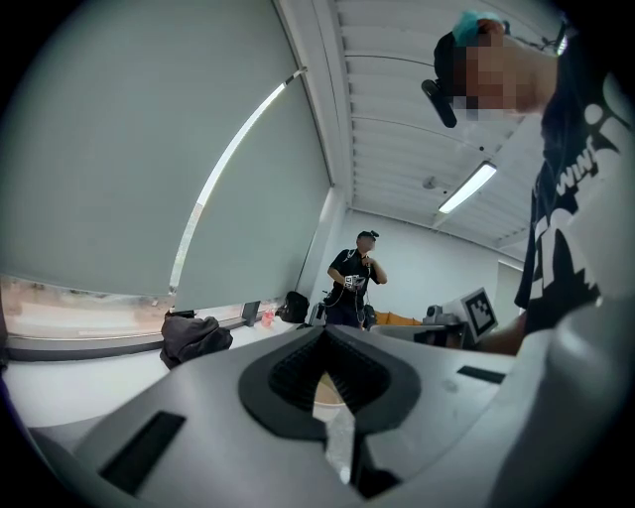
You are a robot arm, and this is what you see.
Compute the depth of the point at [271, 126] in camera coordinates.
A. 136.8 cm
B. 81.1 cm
B
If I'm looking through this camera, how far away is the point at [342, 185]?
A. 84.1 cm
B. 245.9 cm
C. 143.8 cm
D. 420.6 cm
B
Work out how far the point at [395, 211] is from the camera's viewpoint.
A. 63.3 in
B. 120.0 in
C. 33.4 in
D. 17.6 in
B
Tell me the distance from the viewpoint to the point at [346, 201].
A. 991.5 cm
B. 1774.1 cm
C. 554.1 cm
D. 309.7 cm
D
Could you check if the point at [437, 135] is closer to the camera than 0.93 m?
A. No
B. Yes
A
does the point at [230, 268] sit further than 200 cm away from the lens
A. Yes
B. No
B
